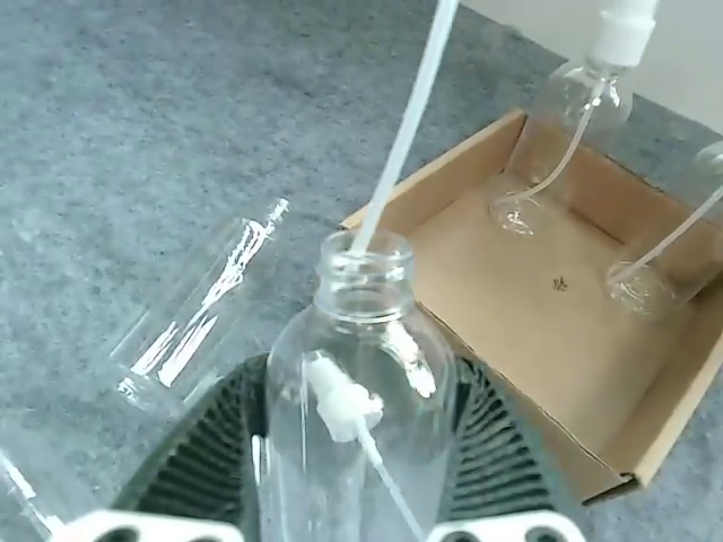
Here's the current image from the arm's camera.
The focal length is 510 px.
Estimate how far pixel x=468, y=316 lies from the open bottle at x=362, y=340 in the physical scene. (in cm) Best guess: 15.0 cm.
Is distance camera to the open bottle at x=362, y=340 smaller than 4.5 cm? Nope
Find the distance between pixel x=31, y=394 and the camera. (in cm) It's 20.3 cm away.
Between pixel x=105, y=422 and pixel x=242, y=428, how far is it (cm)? Estimated: 13.4 cm.
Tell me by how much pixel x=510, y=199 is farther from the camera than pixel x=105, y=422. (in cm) 10.7 cm more distance.
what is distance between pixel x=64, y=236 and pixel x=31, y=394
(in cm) Just about 8.3 cm.
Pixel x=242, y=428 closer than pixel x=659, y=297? Yep
